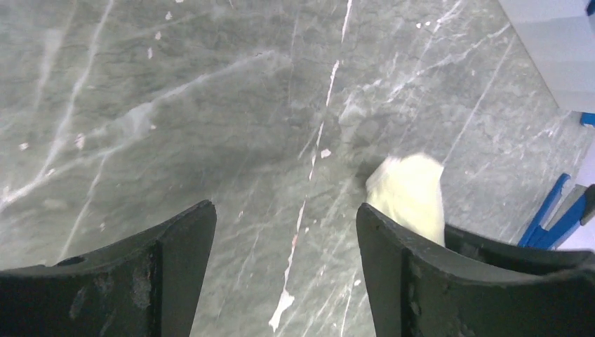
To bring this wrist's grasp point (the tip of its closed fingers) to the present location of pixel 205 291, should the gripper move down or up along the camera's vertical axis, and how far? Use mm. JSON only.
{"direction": "down", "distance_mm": 63}

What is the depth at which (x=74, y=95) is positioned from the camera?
0.133 meters

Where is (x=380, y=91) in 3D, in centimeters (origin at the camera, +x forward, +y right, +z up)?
(22.9, 6.4, 6.0)

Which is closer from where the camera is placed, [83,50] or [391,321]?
[391,321]

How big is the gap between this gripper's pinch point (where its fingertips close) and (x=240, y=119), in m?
0.061

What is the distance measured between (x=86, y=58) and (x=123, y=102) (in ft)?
0.074

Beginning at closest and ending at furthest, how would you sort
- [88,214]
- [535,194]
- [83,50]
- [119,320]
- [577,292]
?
[577,292], [119,320], [83,50], [88,214], [535,194]

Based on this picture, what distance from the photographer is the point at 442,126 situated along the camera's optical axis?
28.3 cm

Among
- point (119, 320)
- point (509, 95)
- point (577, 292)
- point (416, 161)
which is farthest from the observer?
point (509, 95)

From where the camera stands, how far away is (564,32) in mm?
270

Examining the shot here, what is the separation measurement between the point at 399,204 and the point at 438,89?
0.126 meters

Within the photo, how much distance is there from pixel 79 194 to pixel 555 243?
0.612m

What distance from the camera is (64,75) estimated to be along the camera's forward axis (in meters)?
0.129

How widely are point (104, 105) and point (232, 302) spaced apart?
0.501ft

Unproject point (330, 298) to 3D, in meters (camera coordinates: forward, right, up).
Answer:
(0.273, 0.030, -0.115)

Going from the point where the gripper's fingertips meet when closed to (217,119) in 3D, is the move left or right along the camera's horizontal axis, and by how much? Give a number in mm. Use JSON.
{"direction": "left", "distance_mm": 39}

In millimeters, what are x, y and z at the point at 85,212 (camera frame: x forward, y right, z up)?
(150, -105, -21)

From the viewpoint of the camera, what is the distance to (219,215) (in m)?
0.189

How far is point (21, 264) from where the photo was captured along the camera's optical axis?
142 mm

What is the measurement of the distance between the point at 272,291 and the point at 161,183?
12.3 centimetres

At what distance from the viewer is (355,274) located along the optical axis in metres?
0.282

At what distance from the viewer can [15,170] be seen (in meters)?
0.130

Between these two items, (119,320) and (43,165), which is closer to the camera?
(119,320)

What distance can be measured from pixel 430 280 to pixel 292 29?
0.157 meters

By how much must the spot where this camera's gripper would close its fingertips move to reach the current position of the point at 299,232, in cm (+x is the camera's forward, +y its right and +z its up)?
(8.0, 0.9, -2.9)

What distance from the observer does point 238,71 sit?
168mm

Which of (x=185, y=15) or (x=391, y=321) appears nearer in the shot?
(x=391, y=321)
